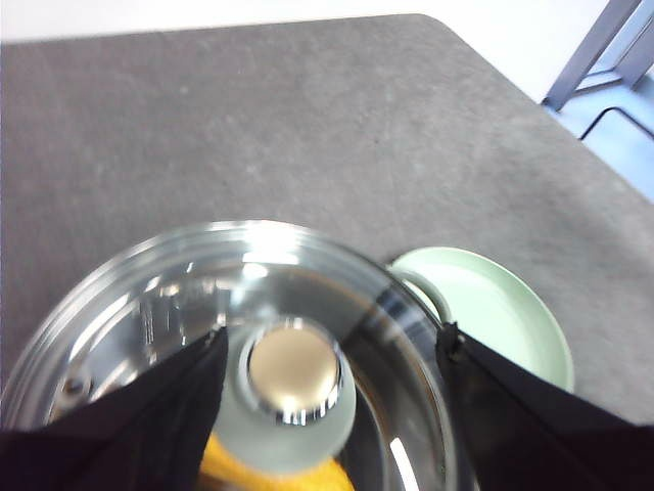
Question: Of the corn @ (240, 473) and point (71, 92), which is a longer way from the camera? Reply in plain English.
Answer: It's point (71, 92).

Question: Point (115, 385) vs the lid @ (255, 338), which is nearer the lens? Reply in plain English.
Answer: That would be the lid @ (255, 338).

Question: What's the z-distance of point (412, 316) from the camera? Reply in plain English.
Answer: Roughly 12.2 in.

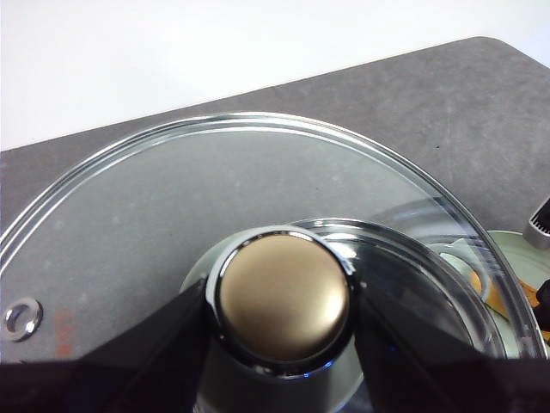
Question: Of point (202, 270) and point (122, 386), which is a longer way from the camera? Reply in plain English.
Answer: It's point (202, 270).

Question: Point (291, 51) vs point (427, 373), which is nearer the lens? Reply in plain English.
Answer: That would be point (427, 373).

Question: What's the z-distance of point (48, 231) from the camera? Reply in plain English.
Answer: Roughly 7.4 in.

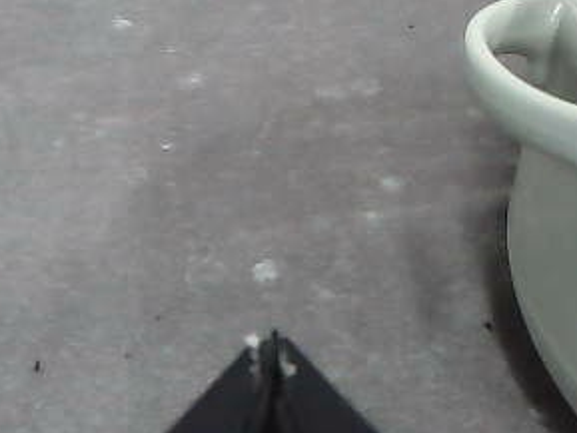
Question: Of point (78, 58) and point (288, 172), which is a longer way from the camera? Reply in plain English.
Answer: It's point (78, 58).

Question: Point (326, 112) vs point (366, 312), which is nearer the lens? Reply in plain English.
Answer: That would be point (366, 312).

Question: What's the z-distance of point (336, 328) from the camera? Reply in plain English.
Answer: Roughly 11.9 in.

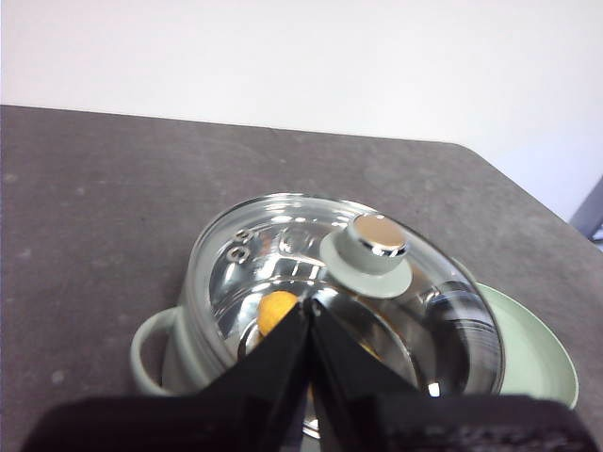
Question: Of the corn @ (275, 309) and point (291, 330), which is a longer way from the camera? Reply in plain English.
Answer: It's the corn @ (275, 309).

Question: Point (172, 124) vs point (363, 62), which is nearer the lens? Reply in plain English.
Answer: That would be point (172, 124).

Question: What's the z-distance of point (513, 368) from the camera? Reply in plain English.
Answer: Roughly 20.1 in.

